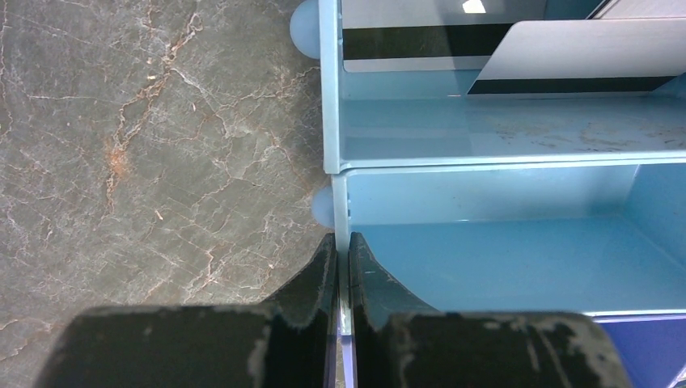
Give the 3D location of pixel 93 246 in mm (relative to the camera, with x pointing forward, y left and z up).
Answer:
(210, 155, -31)

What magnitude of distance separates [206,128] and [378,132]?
9.5cm

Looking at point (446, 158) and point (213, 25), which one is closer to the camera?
point (446, 158)

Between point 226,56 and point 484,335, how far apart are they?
162 millimetres

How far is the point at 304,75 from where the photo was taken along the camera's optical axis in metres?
0.163

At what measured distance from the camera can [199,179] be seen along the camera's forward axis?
189 mm

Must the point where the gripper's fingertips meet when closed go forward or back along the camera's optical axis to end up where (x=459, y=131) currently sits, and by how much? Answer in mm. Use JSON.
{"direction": "back", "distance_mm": 22}

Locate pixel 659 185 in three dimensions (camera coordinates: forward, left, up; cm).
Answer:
(17.0, -15.3, 0.5)

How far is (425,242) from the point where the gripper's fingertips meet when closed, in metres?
0.057

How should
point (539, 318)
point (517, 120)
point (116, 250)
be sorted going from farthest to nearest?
point (116, 250) → point (517, 120) → point (539, 318)

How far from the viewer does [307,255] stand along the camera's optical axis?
218 millimetres

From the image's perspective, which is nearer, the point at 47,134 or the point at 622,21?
the point at 622,21

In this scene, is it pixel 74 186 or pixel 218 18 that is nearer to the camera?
pixel 218 18

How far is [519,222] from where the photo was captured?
0.643ft

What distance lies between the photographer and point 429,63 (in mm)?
158

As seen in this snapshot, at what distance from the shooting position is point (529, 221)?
19.7 cm

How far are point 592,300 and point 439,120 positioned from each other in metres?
0.105

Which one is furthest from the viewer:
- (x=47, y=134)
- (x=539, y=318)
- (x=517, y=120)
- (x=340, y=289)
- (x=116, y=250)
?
(x=116, y=250)

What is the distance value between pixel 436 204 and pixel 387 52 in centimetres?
8.3

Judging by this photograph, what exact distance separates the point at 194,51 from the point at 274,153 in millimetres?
59

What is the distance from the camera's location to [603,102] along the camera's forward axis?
0.494 feet

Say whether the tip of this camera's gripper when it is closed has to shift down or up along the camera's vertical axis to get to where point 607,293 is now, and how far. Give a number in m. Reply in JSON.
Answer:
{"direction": "down", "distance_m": 0.025}

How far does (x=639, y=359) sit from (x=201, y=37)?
0.261 m

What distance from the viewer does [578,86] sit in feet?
0.512

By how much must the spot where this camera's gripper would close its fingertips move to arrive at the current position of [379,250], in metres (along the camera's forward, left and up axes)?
(0.033, -0.018, -0.010)

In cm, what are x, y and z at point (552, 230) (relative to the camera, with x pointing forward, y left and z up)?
(19.0, -11.2, -1.9)

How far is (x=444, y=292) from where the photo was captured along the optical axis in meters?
0.159
